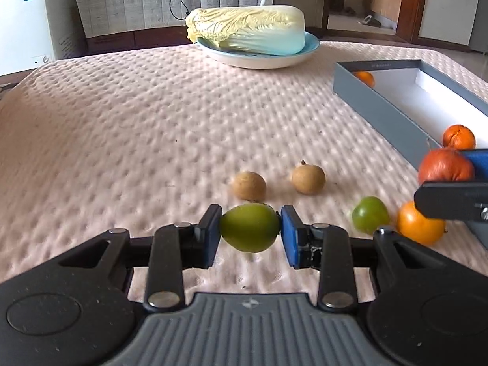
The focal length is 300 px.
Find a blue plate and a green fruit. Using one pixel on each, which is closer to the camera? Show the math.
Blue plate: pixel (311, 48), depth ≈ 45.2 cm
Green fruit: pixel (250, 228), depth ≈ 13.9 cm
Comparison: 13.9 < 45.2
Closer: green fruit
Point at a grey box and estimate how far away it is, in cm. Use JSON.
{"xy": [378, 97], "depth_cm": 29.1}
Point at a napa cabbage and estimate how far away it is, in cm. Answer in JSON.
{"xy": [249, 30], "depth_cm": 43.1}
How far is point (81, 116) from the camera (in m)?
0.317
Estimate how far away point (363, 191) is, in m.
0.235
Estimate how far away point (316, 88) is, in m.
0.389
